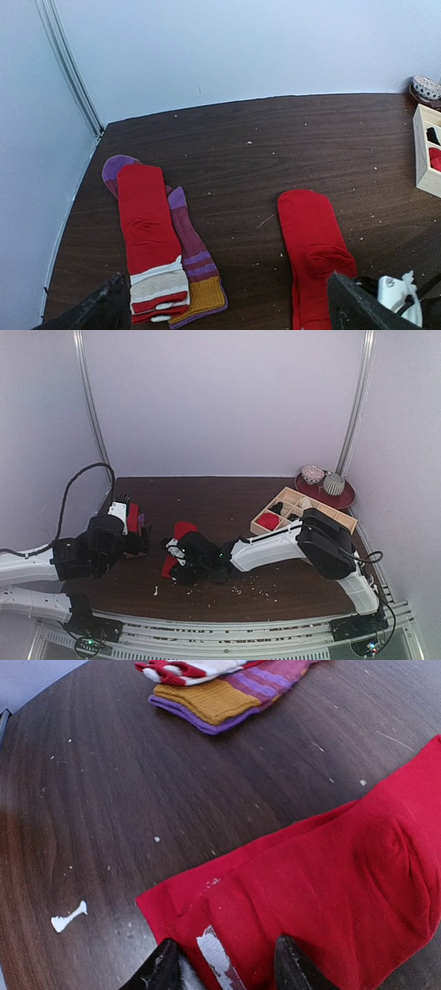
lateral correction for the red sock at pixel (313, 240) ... right
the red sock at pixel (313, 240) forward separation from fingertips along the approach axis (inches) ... 6.2
